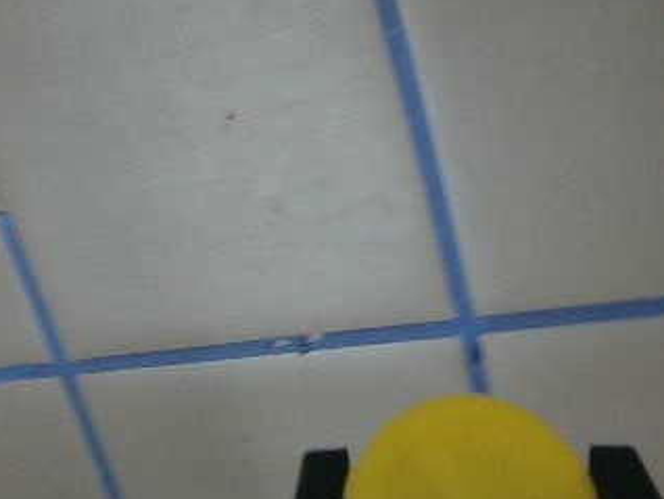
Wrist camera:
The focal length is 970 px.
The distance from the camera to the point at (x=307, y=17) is 444 millimetres.
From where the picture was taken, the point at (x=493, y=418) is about 148 millimetres away.
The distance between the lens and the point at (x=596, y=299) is 464 millimetres.
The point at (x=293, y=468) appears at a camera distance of 570 millimetres.
